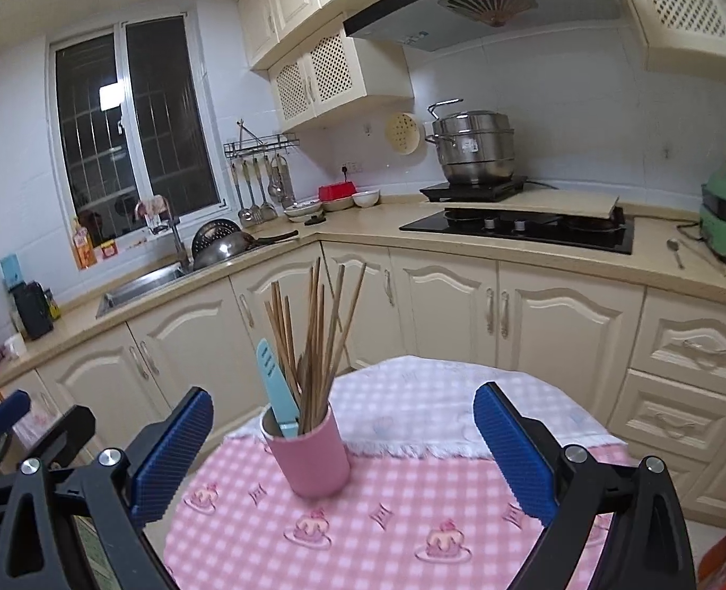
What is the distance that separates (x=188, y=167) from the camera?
59.66 inches

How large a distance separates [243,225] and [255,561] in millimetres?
1674

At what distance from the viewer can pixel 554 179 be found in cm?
106.9

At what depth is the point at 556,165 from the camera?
1037 millimetres

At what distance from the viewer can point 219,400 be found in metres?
1.198

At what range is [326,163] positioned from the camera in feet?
6.460

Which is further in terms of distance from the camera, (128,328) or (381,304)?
(381,304)

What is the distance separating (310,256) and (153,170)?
1.007 m

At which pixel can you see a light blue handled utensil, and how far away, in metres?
[276, 390], 0.351 metres

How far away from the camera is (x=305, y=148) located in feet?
6.092

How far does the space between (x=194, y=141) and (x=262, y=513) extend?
1.811 m

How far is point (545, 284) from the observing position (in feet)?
2.362

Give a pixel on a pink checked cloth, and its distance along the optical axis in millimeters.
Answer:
(383,562), 243 millimeters

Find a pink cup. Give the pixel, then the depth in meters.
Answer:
(311, 454), 0.304 meters

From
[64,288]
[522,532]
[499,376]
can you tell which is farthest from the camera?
[64,288]

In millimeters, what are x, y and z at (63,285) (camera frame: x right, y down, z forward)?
(-1440, -47, 1090)

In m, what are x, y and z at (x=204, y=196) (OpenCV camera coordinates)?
(-0.873, -0.551, 1.618)

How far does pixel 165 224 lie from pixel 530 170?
164.1cm

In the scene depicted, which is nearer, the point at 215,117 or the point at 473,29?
the point at 473,29

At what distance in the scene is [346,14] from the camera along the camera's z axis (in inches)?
40.08
